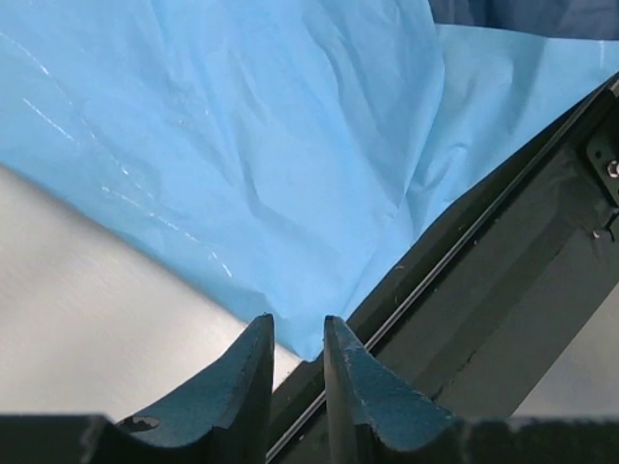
Question: How far back from the lens is point (445,360)? Tell me briefly.
Answer: About 0.377 metres from the camera.

Question: distance camera point (484,115)
Tell me briefly.
Answer: Around 0.338 metres.

Question: camera to point (258,44) distance pls
Tell me briefly.
Answer: Roughly 0.297 metres from the viewpoint.

Question: In this picture, how far from the camera is point (306,367)? Tell me briefly.
Answer: Looks like 0.341 metres.

Question: I want to know how far point (522,27) is from point (484,115). Tell me briefly.
Answer: Straight line: 0.055 metres.

